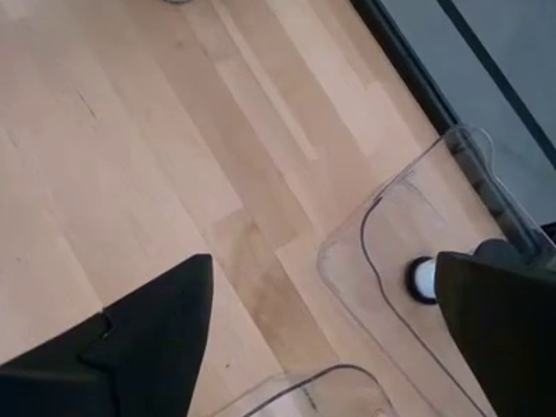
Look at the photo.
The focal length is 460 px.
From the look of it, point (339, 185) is 45.1 cm from the camera.
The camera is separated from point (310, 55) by 48.0 cm.
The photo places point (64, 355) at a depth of 6.2 cm.
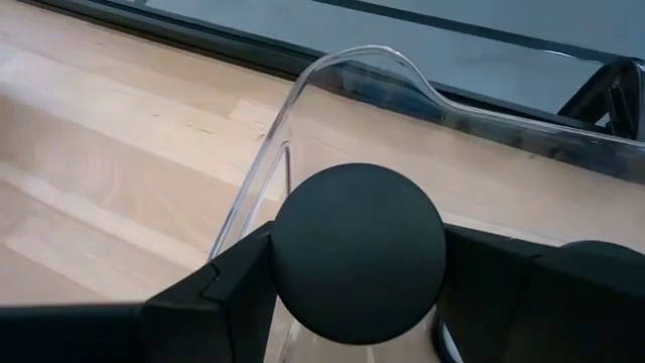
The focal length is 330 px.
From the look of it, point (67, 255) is 20.5 cm from the camera.
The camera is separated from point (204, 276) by 6.7 cm.
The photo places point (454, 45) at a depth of 146.2 cm.
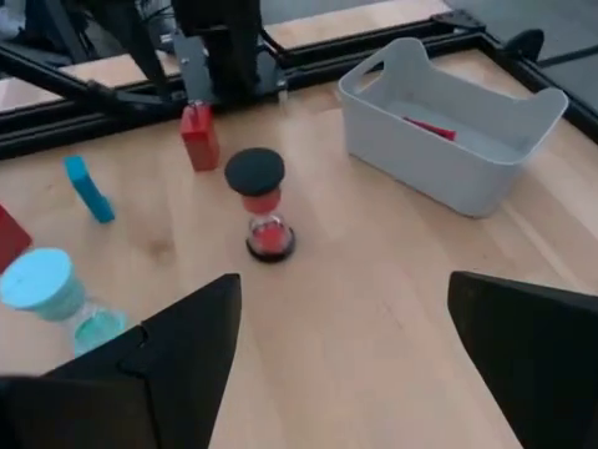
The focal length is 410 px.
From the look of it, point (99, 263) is 38.8 cm from the camera.
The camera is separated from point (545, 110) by 39.8 cm.
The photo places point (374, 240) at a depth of 38.8 cm.
